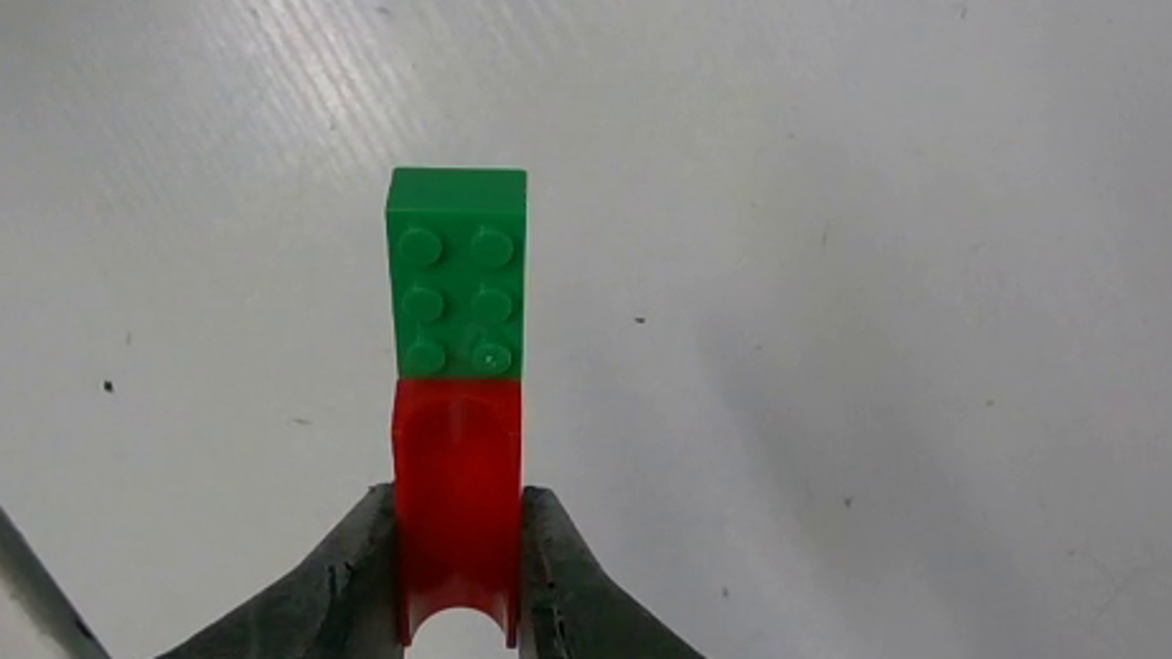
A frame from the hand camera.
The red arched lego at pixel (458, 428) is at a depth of 120 mm.
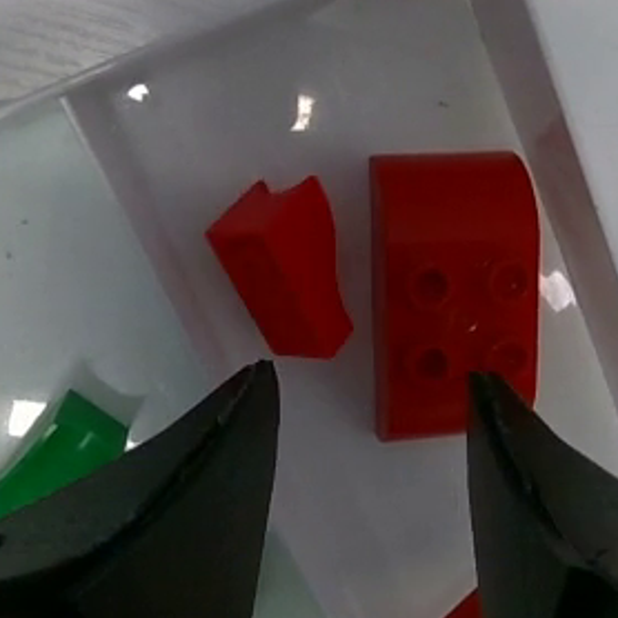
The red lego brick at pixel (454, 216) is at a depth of 174 mm.
